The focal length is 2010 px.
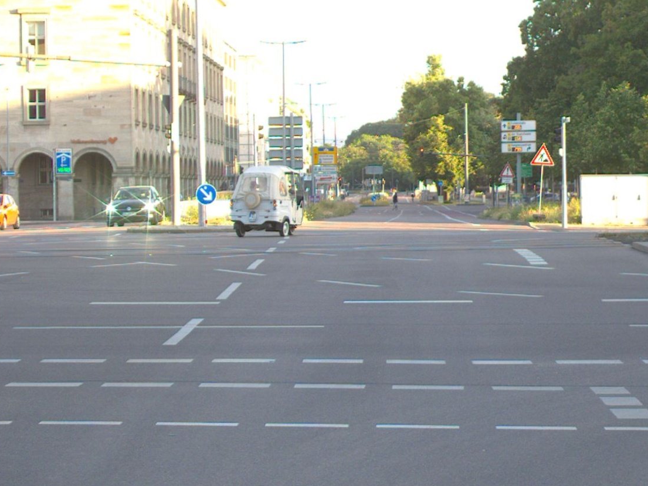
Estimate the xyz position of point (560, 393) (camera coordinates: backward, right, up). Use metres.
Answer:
(-14.35, 1.69, -1.07)

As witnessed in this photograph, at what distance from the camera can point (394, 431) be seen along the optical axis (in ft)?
40.0

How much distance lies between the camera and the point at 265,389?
1454cm

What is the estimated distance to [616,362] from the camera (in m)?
16.4

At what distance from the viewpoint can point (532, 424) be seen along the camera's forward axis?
1261cm

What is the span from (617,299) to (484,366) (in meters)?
7.17

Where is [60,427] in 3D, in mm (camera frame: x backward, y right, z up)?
(-12341, -1610, -1117)

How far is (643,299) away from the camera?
22.9 meters

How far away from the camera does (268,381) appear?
15067mm

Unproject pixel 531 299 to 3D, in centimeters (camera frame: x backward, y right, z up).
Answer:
(-2299, 238, -65)

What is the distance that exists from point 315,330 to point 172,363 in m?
3.11

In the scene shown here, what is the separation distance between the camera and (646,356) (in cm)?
1681

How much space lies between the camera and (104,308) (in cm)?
2243

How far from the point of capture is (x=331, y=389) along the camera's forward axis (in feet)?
47.6

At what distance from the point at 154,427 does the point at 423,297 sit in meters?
11.5
